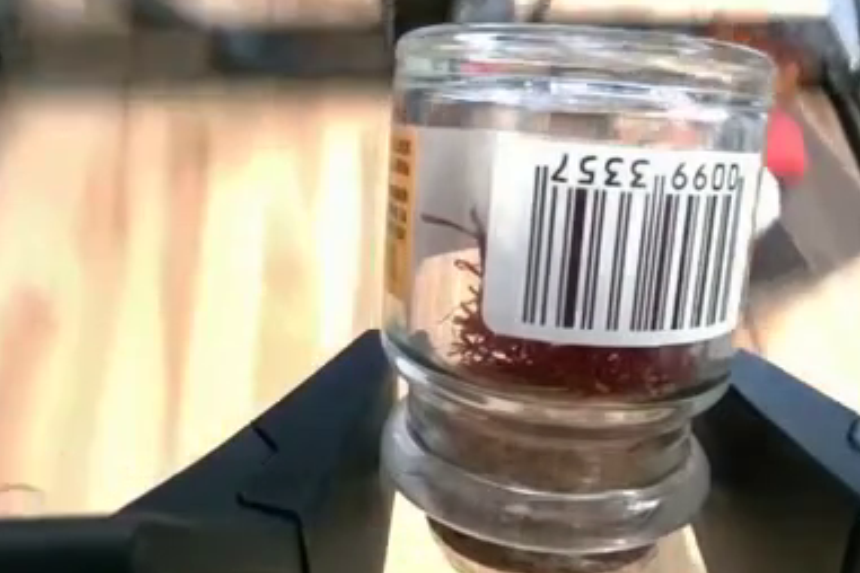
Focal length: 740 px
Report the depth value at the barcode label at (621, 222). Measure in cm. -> 6.8 cm
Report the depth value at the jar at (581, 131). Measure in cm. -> 6.7 cm
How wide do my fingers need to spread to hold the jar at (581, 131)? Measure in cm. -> 3.7 cm
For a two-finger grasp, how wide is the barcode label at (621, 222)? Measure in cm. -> 1.9 cm
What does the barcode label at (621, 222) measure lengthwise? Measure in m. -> 0.027 m
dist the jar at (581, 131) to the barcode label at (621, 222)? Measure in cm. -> 0.9 cm
